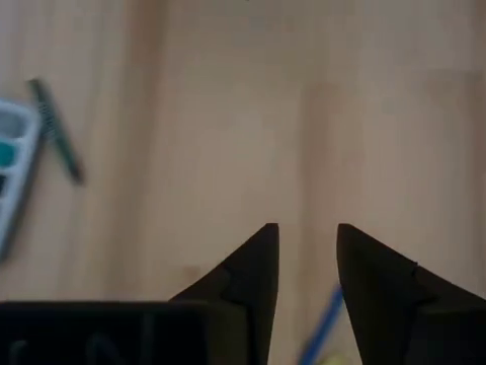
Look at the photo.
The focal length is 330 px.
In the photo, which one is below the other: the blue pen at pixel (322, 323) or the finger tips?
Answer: the blue pen at pixel (322, 323)
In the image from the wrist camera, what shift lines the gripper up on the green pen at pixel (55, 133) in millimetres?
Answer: 177 mm to the left, 10 mm up
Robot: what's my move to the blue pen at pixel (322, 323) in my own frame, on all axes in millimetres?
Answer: 17 mm to the right, 113 mm down, 85 mm forward
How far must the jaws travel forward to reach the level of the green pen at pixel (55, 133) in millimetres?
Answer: 139 mm
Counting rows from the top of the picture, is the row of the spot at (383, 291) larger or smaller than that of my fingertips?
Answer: larger
